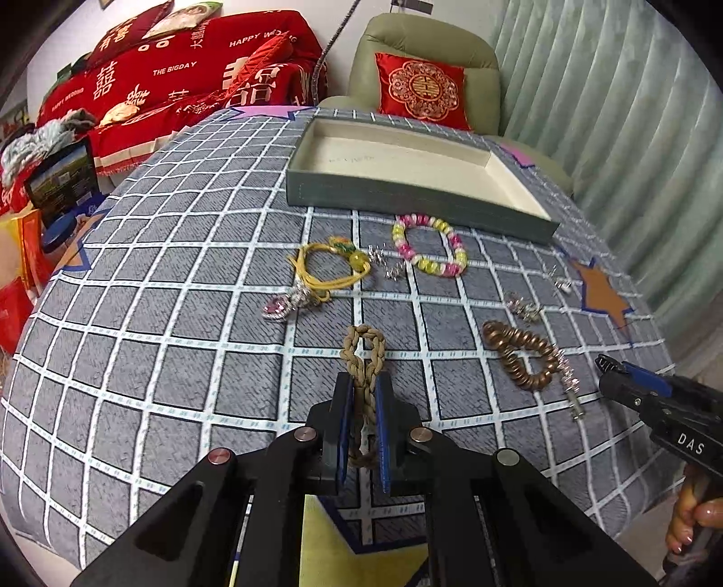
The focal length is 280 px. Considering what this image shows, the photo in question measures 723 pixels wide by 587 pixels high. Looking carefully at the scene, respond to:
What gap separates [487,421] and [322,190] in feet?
0.695

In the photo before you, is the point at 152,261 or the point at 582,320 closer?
the point at 152,261

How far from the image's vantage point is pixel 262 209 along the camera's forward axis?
21.9cm

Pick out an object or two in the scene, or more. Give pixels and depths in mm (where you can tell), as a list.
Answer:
- yellow cord bracelet [331, 269]
- pink gem pendant [283, 306]: 161 mm
- tan braided cord bracelet [363, 349]
- red cushion [425, 90]: 869 mm
- grey checked tablecloth [181, 316]: 148 mm
- brown coiled bracelet [519, 356]

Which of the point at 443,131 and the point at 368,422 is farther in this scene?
the point at 443,131

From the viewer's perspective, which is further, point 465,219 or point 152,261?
point 465,219

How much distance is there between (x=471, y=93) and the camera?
0.960 metres

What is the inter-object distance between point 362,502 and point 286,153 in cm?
36.4

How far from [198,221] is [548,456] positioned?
31.9 cm

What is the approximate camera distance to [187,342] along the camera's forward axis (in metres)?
0.139

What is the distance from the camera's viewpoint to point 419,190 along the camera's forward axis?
0.728ft

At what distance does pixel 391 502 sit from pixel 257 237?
0.197m

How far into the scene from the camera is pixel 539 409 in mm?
148

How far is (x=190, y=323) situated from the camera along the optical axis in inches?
5.78

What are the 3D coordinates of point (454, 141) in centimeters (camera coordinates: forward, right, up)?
(36.4, 14.1, 26.4)

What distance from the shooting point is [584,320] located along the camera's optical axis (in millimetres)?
210

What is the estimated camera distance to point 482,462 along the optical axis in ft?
0.206

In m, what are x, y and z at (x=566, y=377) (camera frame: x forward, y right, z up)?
(0.159, 0.146, -0.049)
